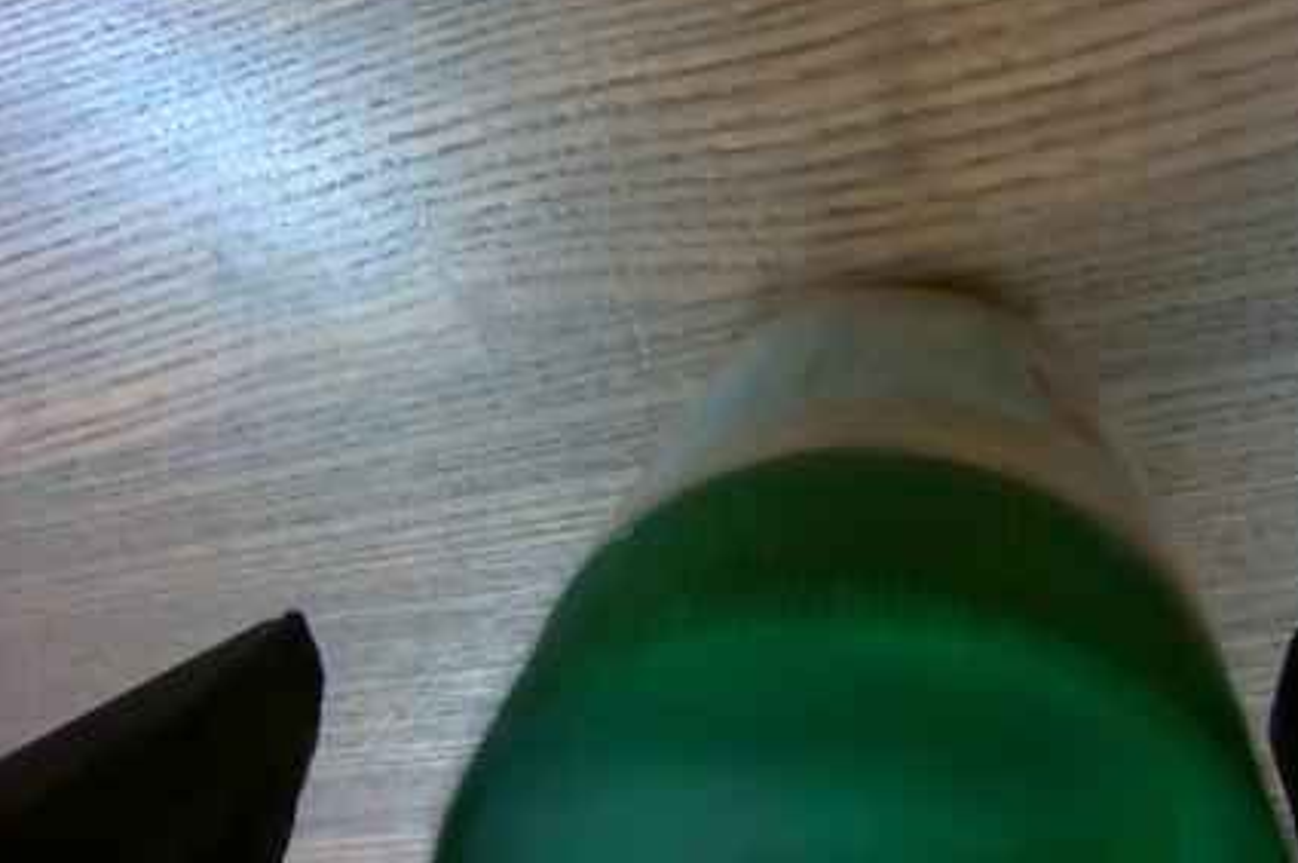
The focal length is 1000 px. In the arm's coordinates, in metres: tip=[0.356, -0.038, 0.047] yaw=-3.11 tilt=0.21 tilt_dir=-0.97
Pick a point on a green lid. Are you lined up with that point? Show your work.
Green lid: at (870, 668)
Spot straight below the gripper: (840, 442)
Error right in the image ~ 0.009 m
Error up in the image ~ 0.017 m (measured in the arm's xy plane; from this camera angle, the point appears below the landing spot)
Image right, in the arm's axes = (cos(yaw), sin(yaw)) = (cos(-3.11), sin(-3.11)) = (-1.000, -0.032)
Image up, in the arm's axes = (-sin(yaw), cos(yaw)) = (0.032, -1.000)
Move = error right * image right + error up * image up = 0.009 * (-1.000, -0.032) + 0.017 * (0.032, -1.000) = (-0.008, -0.017) m
Target = tip + move = (0.356, -0.038) + (-0.008, -0.017) = (0.348, -0.055) m
Length of the move = sqrt((-0.008)**2 + (-0.017)**2) = 0.019 m
Lined up (within 0.02 m)? 0.019 < 0.02, so yes
